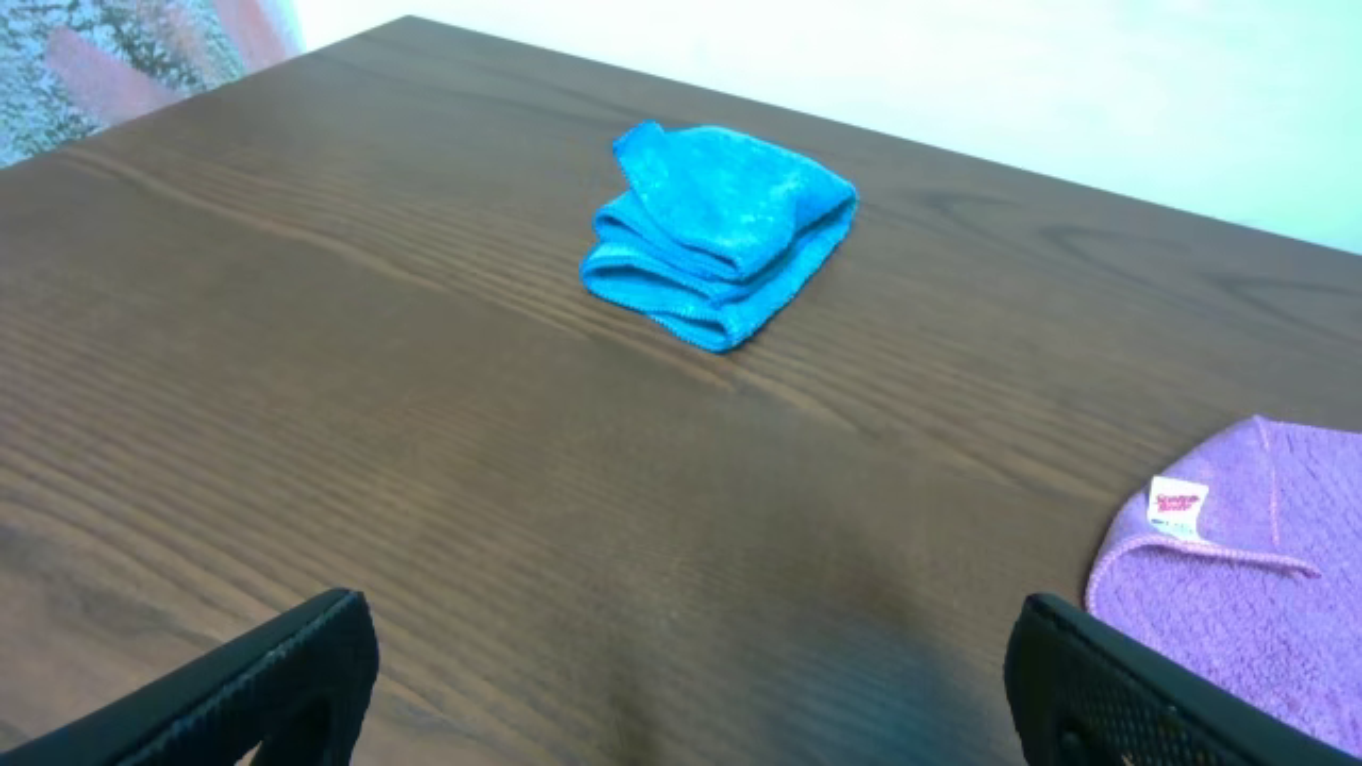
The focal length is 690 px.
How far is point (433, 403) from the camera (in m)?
0.312
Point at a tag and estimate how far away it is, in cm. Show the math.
Location: (1175, 496)
Opposite edges: (1147, 508), (1201, 510)
Size in pixels = √((1201 − 1147)² + (510 − 508)²) = 54 px
Real size ≈ 2.2 cm
Depth = focal length × real size ÷ size in pixels = 690 × 2.2 ÷ 54 = 28.1 cm
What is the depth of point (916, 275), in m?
0.425
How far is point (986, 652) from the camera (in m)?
0.249
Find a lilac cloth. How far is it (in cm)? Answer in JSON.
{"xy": [1241, 603], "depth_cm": 27.4}
